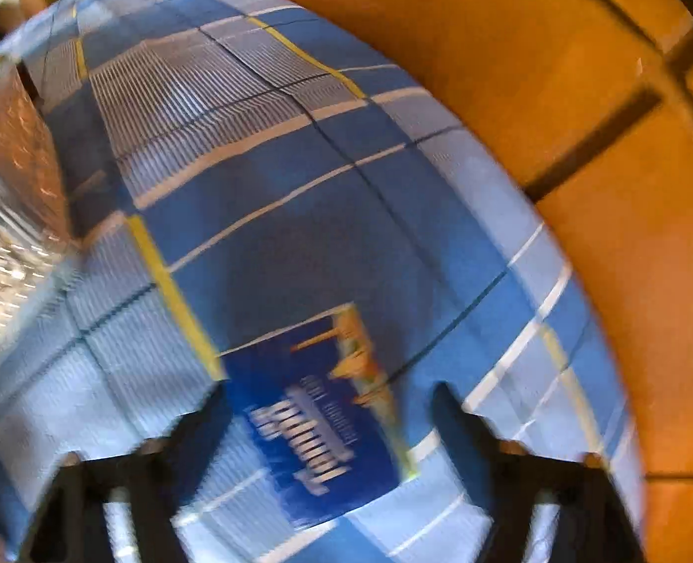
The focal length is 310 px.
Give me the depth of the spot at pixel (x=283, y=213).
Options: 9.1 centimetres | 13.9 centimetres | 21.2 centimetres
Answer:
13.9 centimetres
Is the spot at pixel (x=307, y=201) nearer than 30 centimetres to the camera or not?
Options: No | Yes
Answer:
Yes
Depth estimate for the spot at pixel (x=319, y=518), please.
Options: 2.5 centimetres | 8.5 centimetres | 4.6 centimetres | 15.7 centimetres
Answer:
8.5 centimetres
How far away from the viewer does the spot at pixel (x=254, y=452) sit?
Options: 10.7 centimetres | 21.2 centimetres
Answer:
10.7 centimetres
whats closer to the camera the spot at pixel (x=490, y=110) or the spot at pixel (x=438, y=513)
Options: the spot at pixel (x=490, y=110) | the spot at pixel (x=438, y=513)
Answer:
the spot at pixel (x=438, y=513)
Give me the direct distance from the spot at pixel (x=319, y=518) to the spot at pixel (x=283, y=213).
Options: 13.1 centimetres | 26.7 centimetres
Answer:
13.1 centimetres
